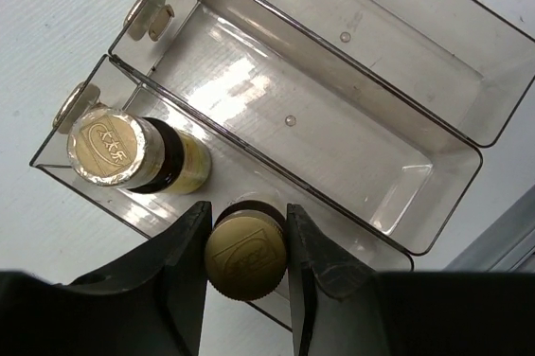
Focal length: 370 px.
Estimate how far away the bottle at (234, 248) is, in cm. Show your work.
Physical size ≈ 2.6 cm
Endpoints: (205, 248), (286, 248)
Size in the image = 286 - 205 = 81 px
Depth = focal length * physical size / size in the image = 370 * 2.6 / 81 = 11.9 cm
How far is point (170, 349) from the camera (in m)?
0.085
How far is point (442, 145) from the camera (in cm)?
26.6
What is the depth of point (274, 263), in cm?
11.9
